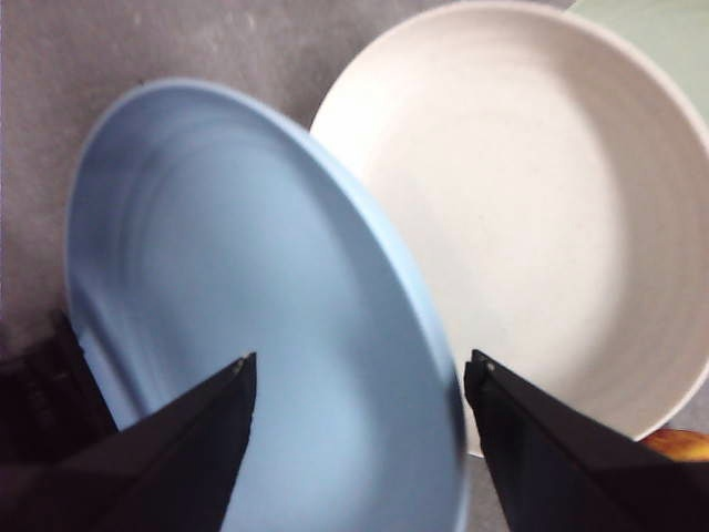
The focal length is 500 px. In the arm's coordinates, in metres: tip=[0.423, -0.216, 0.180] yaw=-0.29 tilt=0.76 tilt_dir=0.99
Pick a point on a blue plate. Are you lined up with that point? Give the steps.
Blue plate: at (223, 241)
Going straight down, the gripper lands at: (328, 390)
Error right in the image ≈ -0.040 m
Error up in the image ≈ 0.055 m
Image right, in the arm's axes = (cos(yaw), sin(yaw)) = (cos(-0.29), sin(-0.29)) = (0.958, -0.286)
Image up, in the arm's axes = (-sin(yaw), cos(yaw)) = (0.286, 0.958)
Move = error right · image right + error up · image up = -0.040 · (0.958, -0.286) + 0.055 · (0.286, 0.958) = (-0.023, 0.064) m
Goal = tip + move = (0.423, -0.216) + (-0.023, 0.064) = (0.400, -0.152) m
Length of the move = √((-0.023)² + 0.064²) = 0.068 m
Lined up (within 0.02 m)? 0.068 ≥ 0.02, so no
